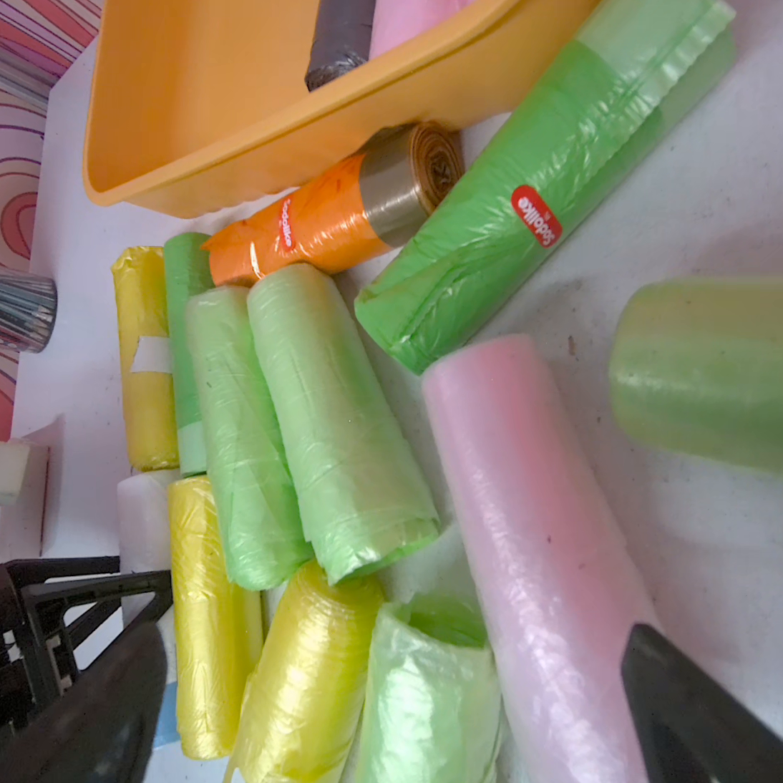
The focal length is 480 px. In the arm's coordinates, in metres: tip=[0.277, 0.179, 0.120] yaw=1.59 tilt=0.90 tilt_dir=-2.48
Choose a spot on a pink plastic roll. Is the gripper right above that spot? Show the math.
Pink plastic roll: pixel (557, 579)
Going straight down, the gripper lands at: (526, 595)
Error right in the picture ≈ 0.010 m
Error up in the picture ≈ 0.005 m
Picture right, in the arm's axes = (cos(yaw), sin(yaw)) = (cos(1.59), sin(1.59)) = (-0.019, 1.000)
Picture up, in the arm's axes = (-sin(yaw), cos(yaw)) = (-1.000, -0.019)
Move = error right × picture right + error up × picture up = 0.010 × (-0.019, 1.000) + 0.005 × (-1.000, -0.019) = (-0.005, 0.010) m
Target = tip + move = (0.277, 0.179) + (-0.005, 0.010) = (0.272, 0.189) m
Length of the move = √((-0.005)² + 0.010²) = 0.011 m
Lined up (within 0.02 m)? 0.011 < 0.02, so yes
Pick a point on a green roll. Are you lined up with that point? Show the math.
Green roll: pixel (648, 57)
Going straight down, the gripper lands at: (526, 595)
Error right in the picture ≈ 0.049 m
Error up in the picture ≈ 0.149 m
Picture right, in the arm's axes = (cos(yaw), sin(yaw)) = (cos(1.59), sin(1.59)) = (-0.019, 1.000)
Picture up, in the arm's axes = (-sin(yaw), cos(yaw)) = (-1.000, -0.019)
Move = error right × picture right + error up × picture up = 0.049 × (-0.019, 1.000) + 0.149 × (-1.000, -0.019) = (-0.150, 0.046) m
Target = tip + move = (0.277, 0.179) + (-0.150, 0.046) = (0.127, 0.225) m
Length of the move = √((-0.150)² + 0.046²) = 0.157 m
Lined up (within 0.02 m)? 0.157 ≥ 0.02, so no
